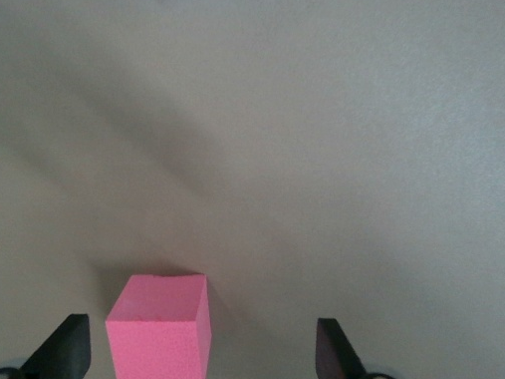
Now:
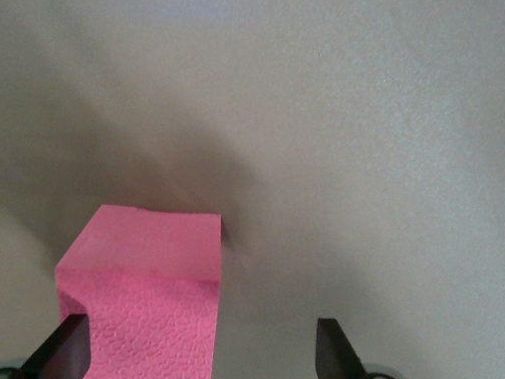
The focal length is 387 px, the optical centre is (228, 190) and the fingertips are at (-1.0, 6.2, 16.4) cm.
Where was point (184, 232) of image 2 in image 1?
[181, 291]
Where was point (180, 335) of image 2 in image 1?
[178, 354]
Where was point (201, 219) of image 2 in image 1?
[192, 279]
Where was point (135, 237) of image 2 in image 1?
[150, 296]
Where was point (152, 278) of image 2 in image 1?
[158, 322]
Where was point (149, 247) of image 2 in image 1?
[158, 302]
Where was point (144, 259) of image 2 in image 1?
[154, 310]
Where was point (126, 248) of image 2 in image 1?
[144, 304]
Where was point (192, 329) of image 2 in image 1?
[185, 350]
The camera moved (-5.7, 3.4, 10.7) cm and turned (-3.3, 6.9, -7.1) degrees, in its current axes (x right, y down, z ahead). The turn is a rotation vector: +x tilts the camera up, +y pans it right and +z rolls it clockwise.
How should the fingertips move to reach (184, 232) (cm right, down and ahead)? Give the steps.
Match in image 1: (181, 291)
Lens distortion: small
Without the rotation = (181, 291) rotated by (3.3, -6.9, 7.1) degrees = (123, 260)
Shift in x = 123 - 184 = -61 px
Pixels from centre = 123 - 228 = -105 px
Depth = (focal length × move right - pixels from centre × move ahead) / shift = (387 × (-5.7) - (-105) × 10.7) / (-61) = (-2205.9 - (-1123.5)) / (-61) = -1082.4 / (-61) = 17.7 cm
Right of the camera = (x - centre x) × depth / focal length = (184 - 228) × 17.7 / 387 = -2.0 cm
Down from the camera = (y - centre y) × depth / focal length = (232 - 190) × 17.7 / 387 = 1.9 cm
Offset = (right, down, depth) - fingertips = (-2.0, 1.9, 17.7) - (-1.0, 6.2, 16.4) = (-1.0, -4.3, 1.3) cm
Between the fingers? no
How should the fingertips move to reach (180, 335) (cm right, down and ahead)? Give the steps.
Match in image 1: (178, 354)
Lens distortion: small
Without the rotation = (178, 354) rotated by (3.3, -6.9, 7.1) degrees = (113, 322)
Shift in x = 113 - 180 = -67 px
Pixels from centre = 113 - 228 = -115 px
Depth = (focal length × move right - pixels from centre × move ahead) / shift = (387 × (-5.7) - (-115) × 10.7) / (-67) = (-2205.9 - (-1230.5)) / (-67) = -975.4 / (-67) = 14.6 cm
Right of the camera = (x - centre x) × depth / focal length = (180 - 228) × 14.6 / 387 = -1.8 cm
Down from the camera = (y - centre y) × depth / focal length = (335 - 190) × 14.6 / 387 = 5.5 cm
Offset = (right, down, depth) - fingertips = (-1.8, 5.5, 14.6) - (-1.0, 6.2, 16.4) = (-0.8, -0.7, -1.8) cm
Between the fingers? yes
